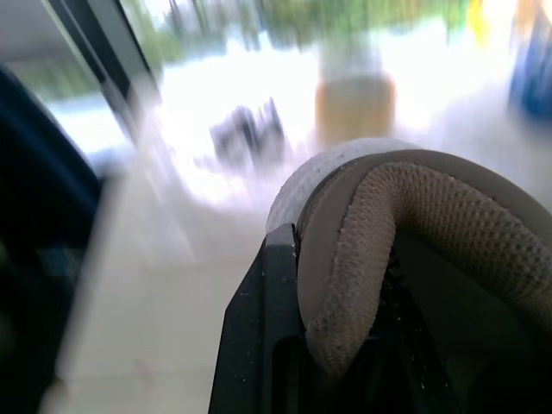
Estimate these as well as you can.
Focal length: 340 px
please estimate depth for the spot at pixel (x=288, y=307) 0.061 m
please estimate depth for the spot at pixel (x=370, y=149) 0.102 m
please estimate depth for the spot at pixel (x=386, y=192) 0.062 m
